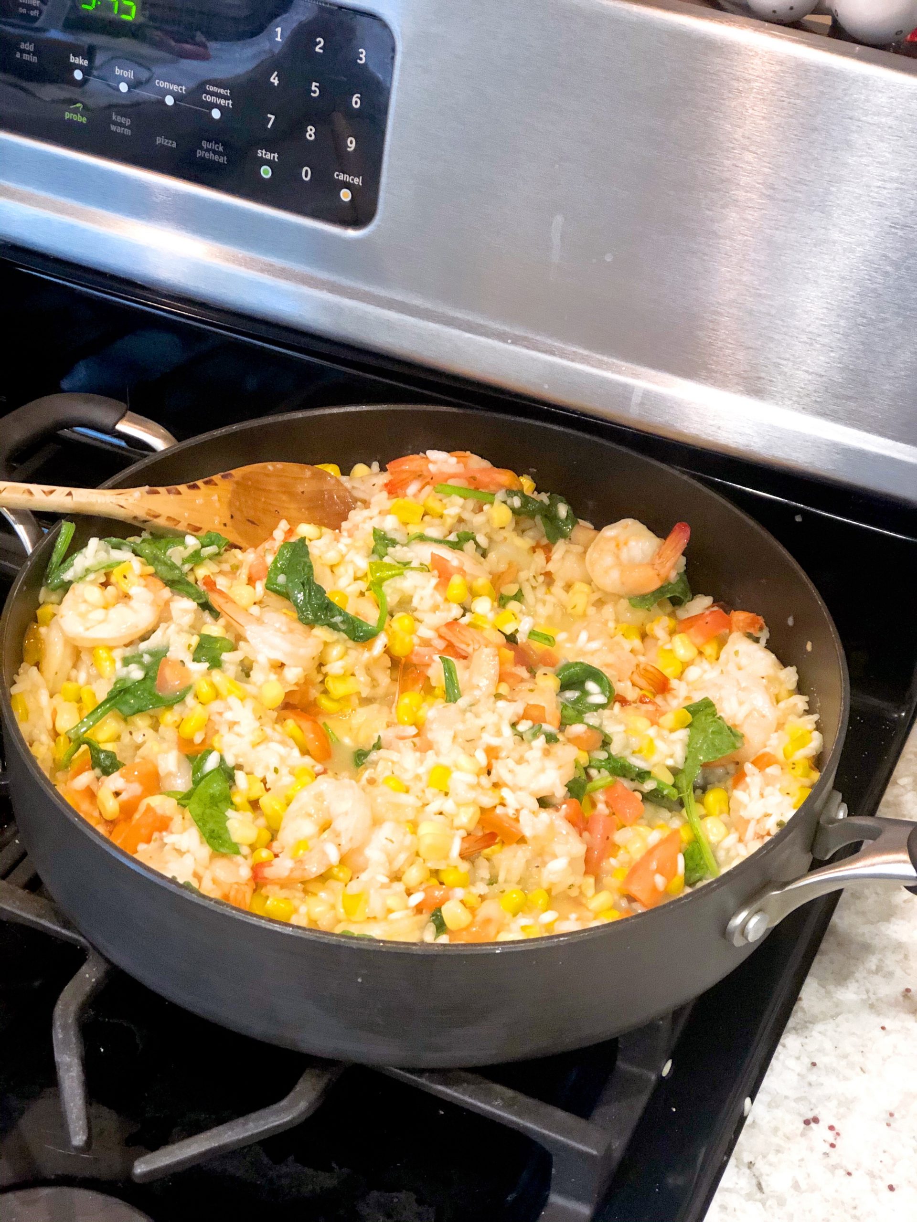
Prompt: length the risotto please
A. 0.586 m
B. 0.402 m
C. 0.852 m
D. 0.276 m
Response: D

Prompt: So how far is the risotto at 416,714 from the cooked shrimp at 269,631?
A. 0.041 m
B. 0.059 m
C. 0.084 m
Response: B

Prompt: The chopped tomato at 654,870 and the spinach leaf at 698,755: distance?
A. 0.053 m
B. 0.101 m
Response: A

